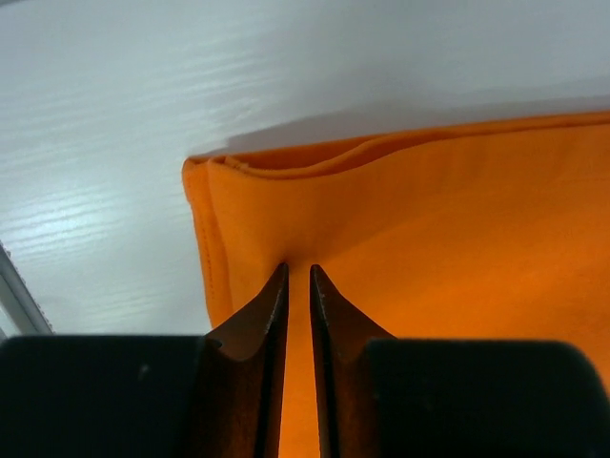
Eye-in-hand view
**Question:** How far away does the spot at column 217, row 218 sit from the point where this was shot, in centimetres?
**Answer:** 16.3 centimetres

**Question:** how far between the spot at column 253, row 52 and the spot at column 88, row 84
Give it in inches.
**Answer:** 2.9 inches

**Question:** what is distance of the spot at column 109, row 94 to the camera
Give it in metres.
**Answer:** 0.161 metres

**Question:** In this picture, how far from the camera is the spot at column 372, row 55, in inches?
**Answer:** 5.7 inches

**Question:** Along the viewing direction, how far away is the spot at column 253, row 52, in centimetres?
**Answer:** 14.9 centimetres

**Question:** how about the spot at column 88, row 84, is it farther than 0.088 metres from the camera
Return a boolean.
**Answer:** True

